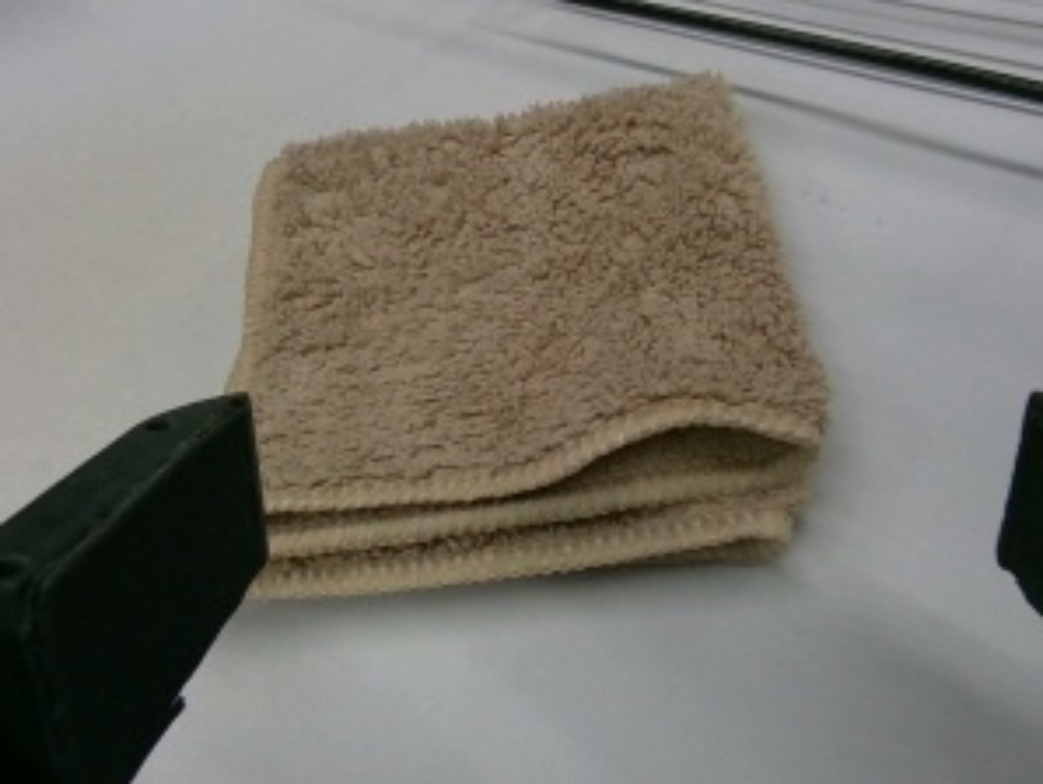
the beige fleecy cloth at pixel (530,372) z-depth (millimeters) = 147
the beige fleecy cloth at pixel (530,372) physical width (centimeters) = 12.0
